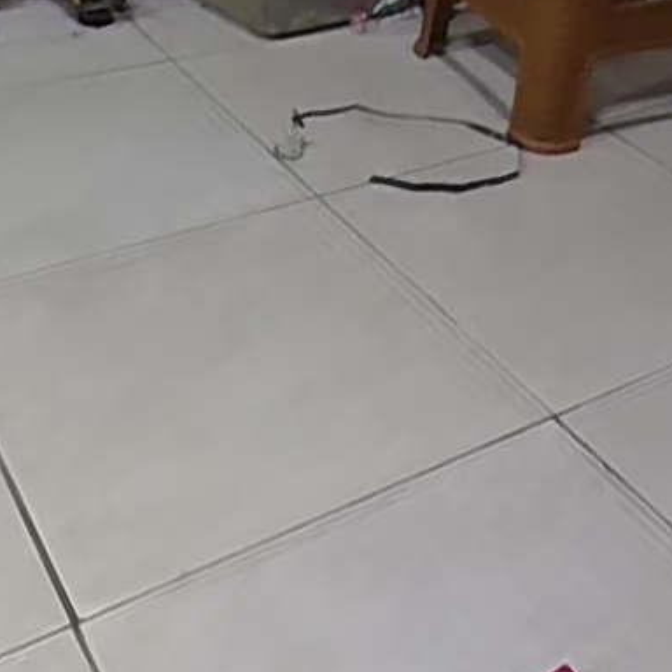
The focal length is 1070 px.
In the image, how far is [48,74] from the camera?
1.307 meters

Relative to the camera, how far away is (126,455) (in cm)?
83.2

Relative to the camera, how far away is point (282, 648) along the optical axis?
693 mm

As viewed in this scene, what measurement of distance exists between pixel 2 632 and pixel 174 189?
0.526 meters

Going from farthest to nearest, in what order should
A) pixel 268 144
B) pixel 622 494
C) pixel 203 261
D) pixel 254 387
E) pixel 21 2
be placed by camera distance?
pixel 21 2
pixel 268 144
pixel 203 261
pixel 254 387
pixel 622 494

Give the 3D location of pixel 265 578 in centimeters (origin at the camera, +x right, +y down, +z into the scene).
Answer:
(-4.6, 15.9, 73.4)

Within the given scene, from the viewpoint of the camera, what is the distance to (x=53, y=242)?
1041 mm

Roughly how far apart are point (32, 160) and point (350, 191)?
341mm

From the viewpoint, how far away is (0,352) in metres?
0.903

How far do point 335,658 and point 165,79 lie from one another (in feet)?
2.691

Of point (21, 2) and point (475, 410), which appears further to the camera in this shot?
point (21, 2)

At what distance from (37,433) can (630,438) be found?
1.508 ft

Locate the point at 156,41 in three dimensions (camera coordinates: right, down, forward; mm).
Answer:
(-237, -390, 1407)

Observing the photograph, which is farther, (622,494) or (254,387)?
(254,387)

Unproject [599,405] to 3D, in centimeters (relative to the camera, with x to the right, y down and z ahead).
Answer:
(21.8, 5.7, 88.0)

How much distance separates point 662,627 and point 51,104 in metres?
0.898

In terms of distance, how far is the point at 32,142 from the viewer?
1177 millimetres

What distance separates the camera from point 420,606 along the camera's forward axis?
71.4cm

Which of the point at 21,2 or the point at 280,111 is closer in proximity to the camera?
the point at 280,111

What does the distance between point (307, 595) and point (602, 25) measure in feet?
2.383

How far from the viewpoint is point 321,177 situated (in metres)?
1.141

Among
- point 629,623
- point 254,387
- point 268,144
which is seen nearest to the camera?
point 629,623

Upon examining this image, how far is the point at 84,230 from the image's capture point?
105.8cm
